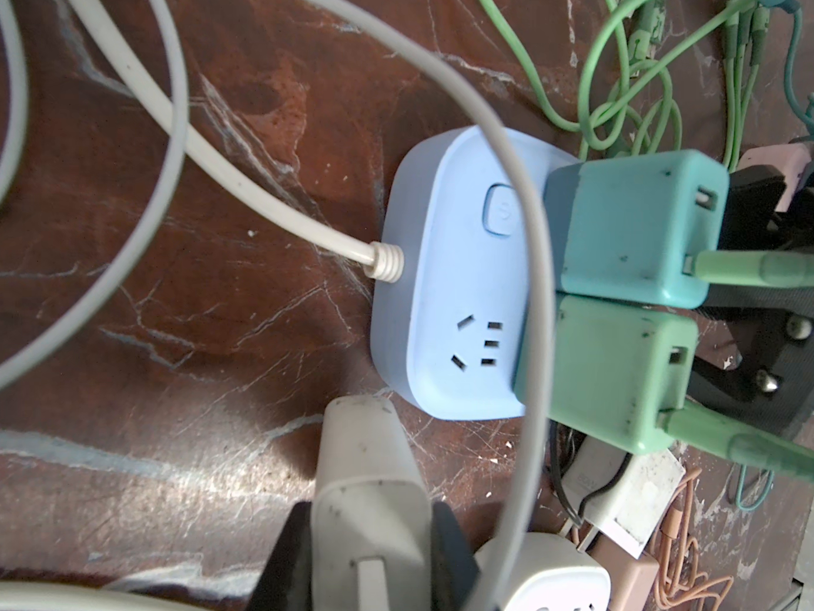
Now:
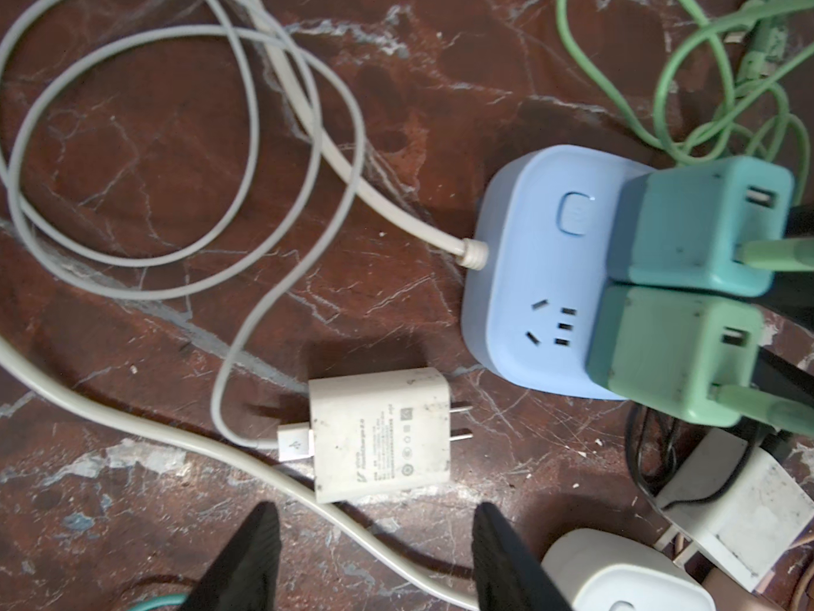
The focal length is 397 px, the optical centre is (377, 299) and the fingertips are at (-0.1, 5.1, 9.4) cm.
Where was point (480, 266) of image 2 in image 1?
[394, 278]
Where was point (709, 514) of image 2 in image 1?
[609, 499]
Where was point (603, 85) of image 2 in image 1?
[516, 50]
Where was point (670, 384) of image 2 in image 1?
[618, 414]
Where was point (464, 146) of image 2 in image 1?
[357, 112]
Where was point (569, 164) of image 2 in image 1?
[494, 150]
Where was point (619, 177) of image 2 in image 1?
[545, 166]
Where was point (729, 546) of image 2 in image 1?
[623, 525]
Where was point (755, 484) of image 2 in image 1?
[643, 463]
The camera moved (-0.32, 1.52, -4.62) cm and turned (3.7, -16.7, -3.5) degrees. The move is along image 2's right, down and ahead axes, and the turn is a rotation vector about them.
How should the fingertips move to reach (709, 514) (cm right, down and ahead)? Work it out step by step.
In image 1: (609, 499)
Lens distortion: small
Without the rotation = (609, 499) rotated by (-3.7, 16.7, 3.5) degrees = (800, 615)
Shift in y = 615 - 514 = 101 px
Pixels from centre = 615 - 299 = 316 px
Depth = (focal length × move down - pixels from centre × move ahead) / shift = (397 × 1.52 - 316 × (-4.62)) / 101 = (603.44 - (-1459.92)) / 101 = 2063.36 / 101 = 20.4 cm
Right of the camera ≈ 17.1 cm
Down from the camera ≈ 10.3 cm
From the fingertips = (right, down, depth) - fingertips = (17.1, 10.3, 20.4) - (-0.1, 5.1, 9.4) = (17.2, 5.2, 11.0) cm
Between the fingers? no
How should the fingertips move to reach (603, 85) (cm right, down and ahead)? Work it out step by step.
In image 1: (516, 50)
Lens distortion: small
Without the rotation = (516, 50) rotated by (-3.7, 16.7, 3.5) degrees = (673, 60)
Shift in x = 673 - 603 = 70 px
Pixels from centre = 673 - 377 = 296 px
Depth = (focal length × move right - pixels from centre × move ahead) / shift = (397 × (-0.32) - 296 × (-4.62)) / 70 = (-127.04 - (-1367.52)) / 70 = 1240.48 / 70 = 17.7 cm
Right of the camera ≈ 10.1 cm
Down from the camera ≈ -8.9 cm
From the fingertips = (right, down, depth) - fingertips = (10.1, -8.9, 17.7) - (-0.1, 5.1, 9.4) = (10.2, -14.0, 8.3) cm
Between the fingers? no
